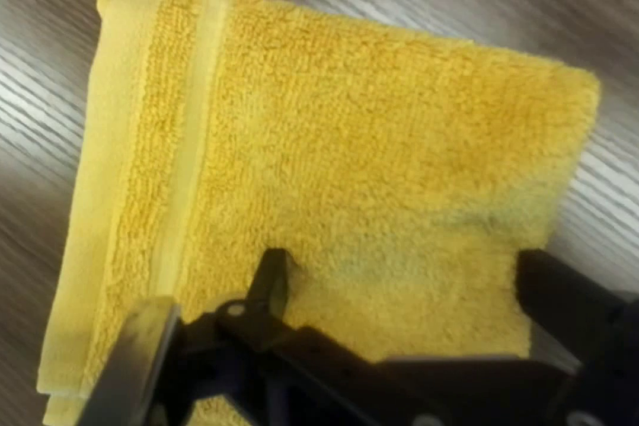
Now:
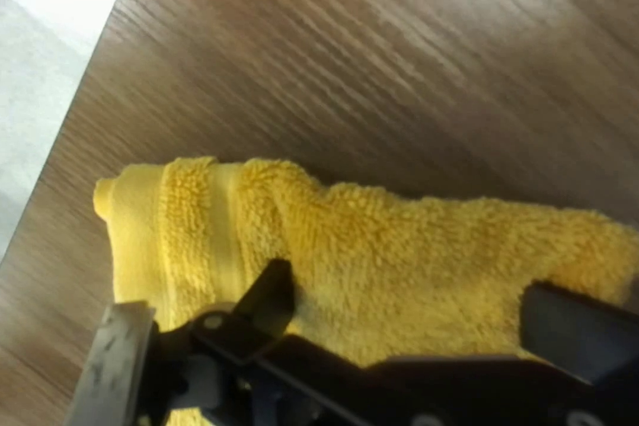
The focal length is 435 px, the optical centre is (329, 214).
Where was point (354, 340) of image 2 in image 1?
[317, 38]
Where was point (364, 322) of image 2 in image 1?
[325, 18]
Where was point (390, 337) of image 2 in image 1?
[349, 30]
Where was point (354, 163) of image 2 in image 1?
out of view
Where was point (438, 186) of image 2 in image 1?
out of view
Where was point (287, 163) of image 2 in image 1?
out of view
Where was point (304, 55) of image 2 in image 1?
out of view
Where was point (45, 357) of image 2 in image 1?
out of view
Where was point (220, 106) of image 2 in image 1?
out of view
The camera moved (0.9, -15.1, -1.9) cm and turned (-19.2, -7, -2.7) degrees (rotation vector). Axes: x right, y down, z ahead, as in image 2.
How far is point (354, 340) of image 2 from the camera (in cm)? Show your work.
Match in image 1: (317, 38)
Lens distortion: small
Without the rotation = (317, 38) rotated by (19.2, 7, 2.7) degrees = (389, -168)
Disparity in y = -168 − 340 = -508 px
Pixels from centre = -168 − 214 = -382 px
Depth = (focal length × move down − pixels from centre × move ahead) / disparity = (435 × (-15.1) − (-382) × (-1.9)) / (-508) = (-6568.5 − 725.8) / (-508) = -7294.3 / (-508) = 14.4 cm
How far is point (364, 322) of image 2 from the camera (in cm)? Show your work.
Match in image 1: (325, 18)
Lens distortion: small
Without the rotation = (325, 18) rotated by (19.2, 7, 2.7) degrees = (401, -200)
Disparity in y = -200 − 322 = -522 px
Pixels from centre = -200 − 214 = -414 px
Depth = (focal length × move down − pixels from centre × move ahead) / disparity = (435 × (-15.1) − (-414) × (-1.9)) / (-522) = (-6568.5 − 786.6) / (-522) = -7355.1 / (-522) = 14.1 cm
